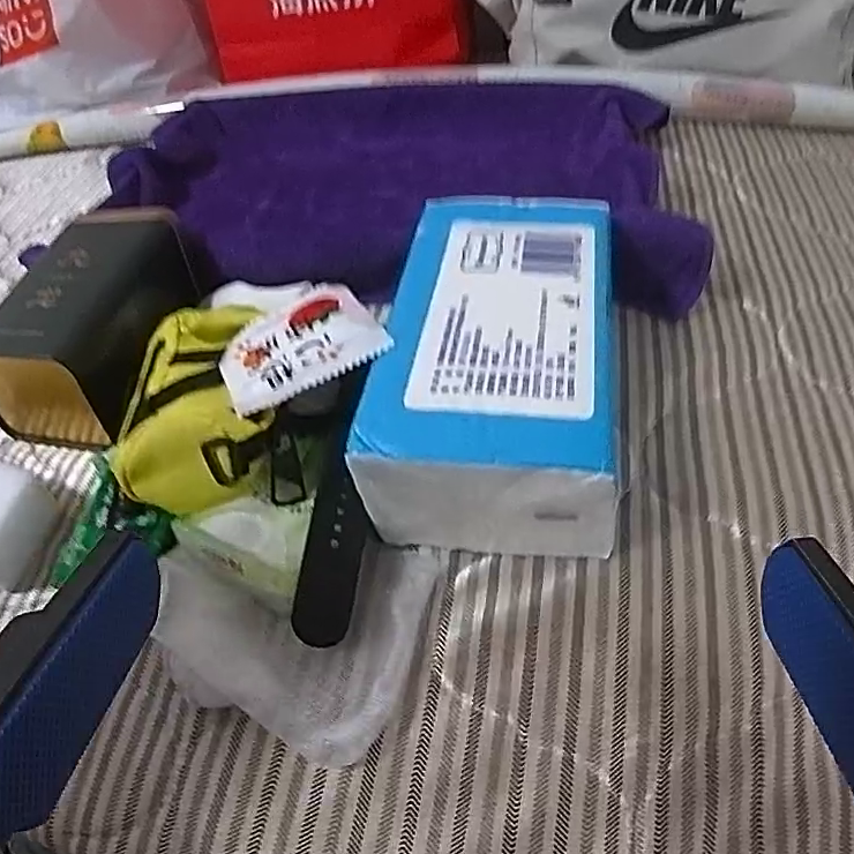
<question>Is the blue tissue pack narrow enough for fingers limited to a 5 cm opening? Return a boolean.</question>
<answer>False</answer>
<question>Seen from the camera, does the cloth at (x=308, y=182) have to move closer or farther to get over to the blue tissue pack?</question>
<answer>Closer</answer>
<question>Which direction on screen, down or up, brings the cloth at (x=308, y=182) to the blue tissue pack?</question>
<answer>Down</answer>
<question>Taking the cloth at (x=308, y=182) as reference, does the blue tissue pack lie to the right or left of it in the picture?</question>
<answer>Right</answer>
